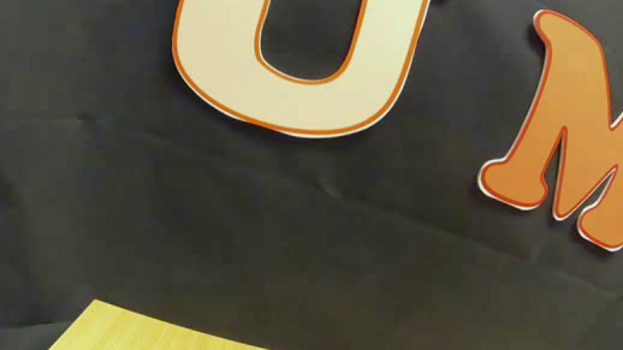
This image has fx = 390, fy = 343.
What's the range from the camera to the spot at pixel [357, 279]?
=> 511 millimeters
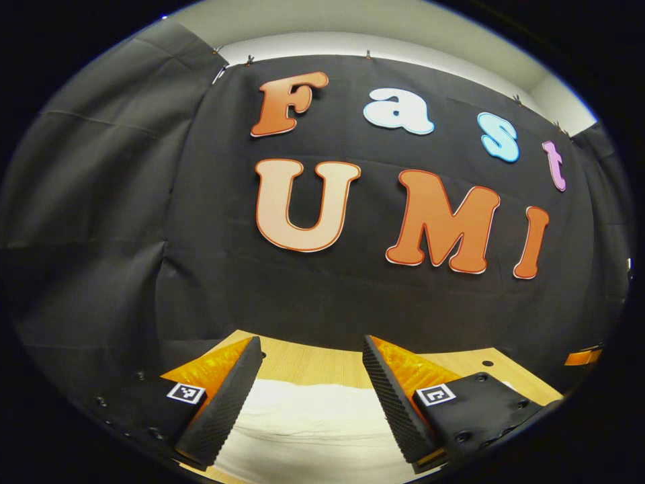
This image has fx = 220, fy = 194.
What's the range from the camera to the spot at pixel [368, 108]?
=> 593 millimeters
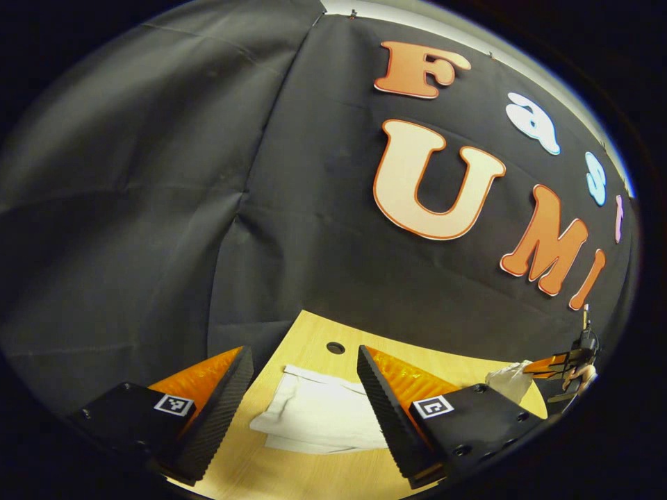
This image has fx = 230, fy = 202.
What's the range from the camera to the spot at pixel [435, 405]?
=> 61 millimeters
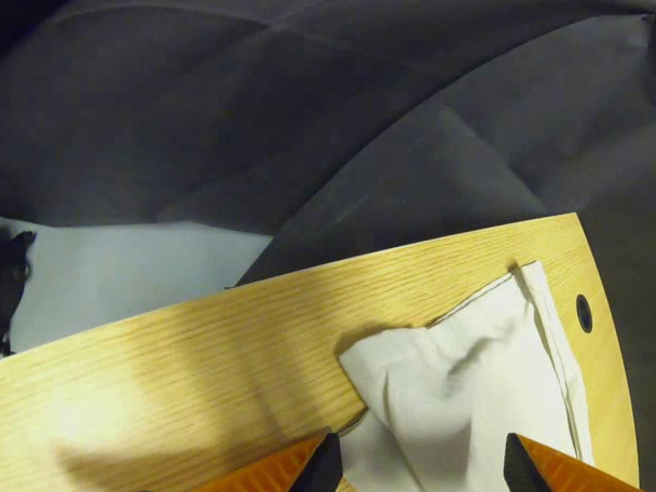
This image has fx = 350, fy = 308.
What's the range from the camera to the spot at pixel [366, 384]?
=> 150 millimeters
